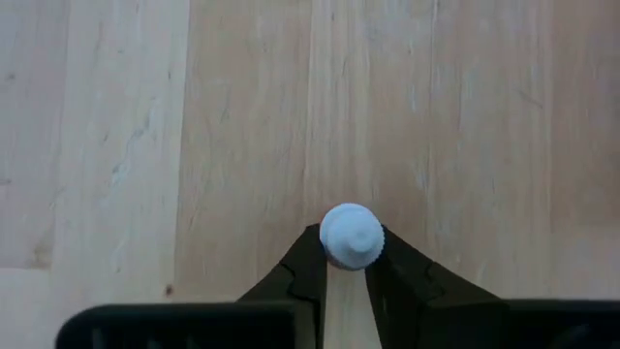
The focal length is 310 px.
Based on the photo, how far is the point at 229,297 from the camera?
12.1 cm

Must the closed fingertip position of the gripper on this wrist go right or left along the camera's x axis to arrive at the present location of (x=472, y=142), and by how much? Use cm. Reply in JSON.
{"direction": "right", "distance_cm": 5.1}

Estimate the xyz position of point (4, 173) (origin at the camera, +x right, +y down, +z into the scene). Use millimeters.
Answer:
(-122, -2, 123)

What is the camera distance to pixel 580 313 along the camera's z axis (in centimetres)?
3.4

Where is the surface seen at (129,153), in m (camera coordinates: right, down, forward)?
(-0.073, -0.010, 0.124)

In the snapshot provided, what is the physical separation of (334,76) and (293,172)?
40mm

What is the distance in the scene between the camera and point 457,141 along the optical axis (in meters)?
0.12

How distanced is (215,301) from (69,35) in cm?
12.0

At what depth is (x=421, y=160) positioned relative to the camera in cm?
12.2

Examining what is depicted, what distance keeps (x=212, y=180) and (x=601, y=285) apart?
155 millimetres

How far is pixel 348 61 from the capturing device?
0.12 metres

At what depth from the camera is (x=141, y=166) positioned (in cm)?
12.3

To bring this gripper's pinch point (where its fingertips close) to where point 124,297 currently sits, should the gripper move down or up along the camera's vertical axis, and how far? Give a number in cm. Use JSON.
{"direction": "down", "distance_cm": 2.8}

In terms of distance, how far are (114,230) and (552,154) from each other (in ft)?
0.57

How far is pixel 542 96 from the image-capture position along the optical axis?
11.9cm

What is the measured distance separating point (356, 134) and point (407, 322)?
7.3 centimetres

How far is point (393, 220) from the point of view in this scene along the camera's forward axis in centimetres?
12.1

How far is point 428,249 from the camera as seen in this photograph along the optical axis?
0.396 feet

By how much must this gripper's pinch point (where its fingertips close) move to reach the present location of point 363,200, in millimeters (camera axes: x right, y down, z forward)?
(10, -10, 12)

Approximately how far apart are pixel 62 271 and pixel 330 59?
5.29 inches

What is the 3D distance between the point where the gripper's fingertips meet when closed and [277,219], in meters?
0.03

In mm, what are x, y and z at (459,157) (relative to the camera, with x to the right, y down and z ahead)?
(57, -8, 121)
